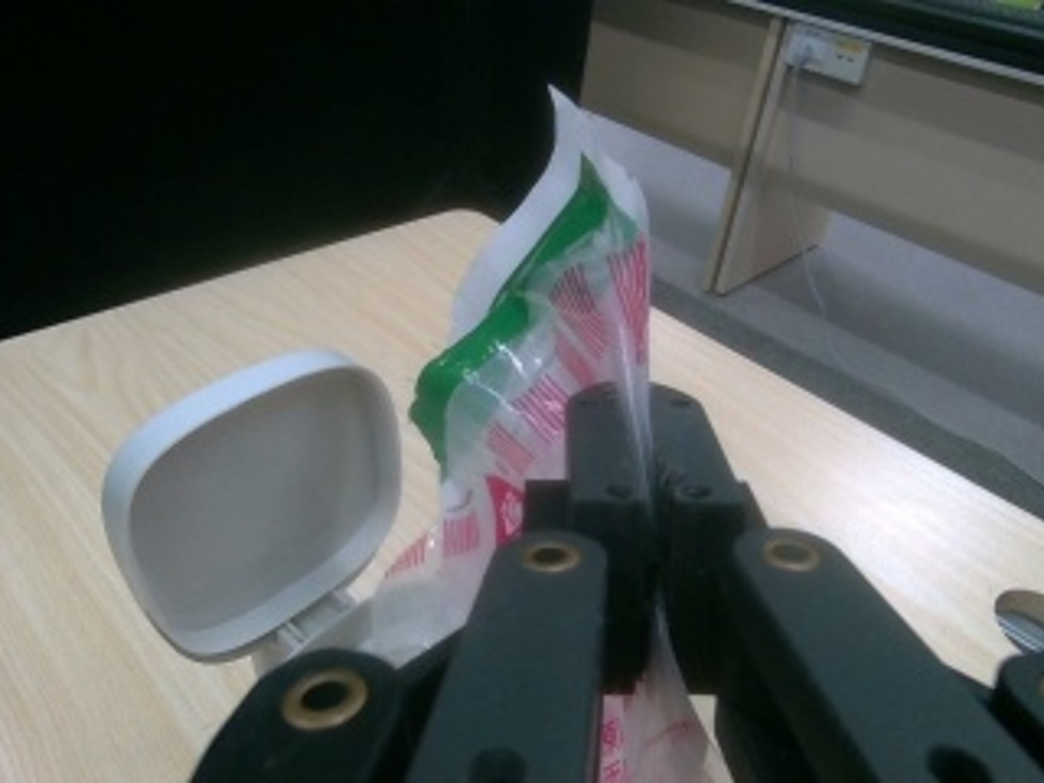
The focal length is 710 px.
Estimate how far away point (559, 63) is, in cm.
128.6
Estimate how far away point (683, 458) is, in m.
0.090
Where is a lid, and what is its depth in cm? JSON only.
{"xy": [252, 481], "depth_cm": 17.6}
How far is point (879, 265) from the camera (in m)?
2.213
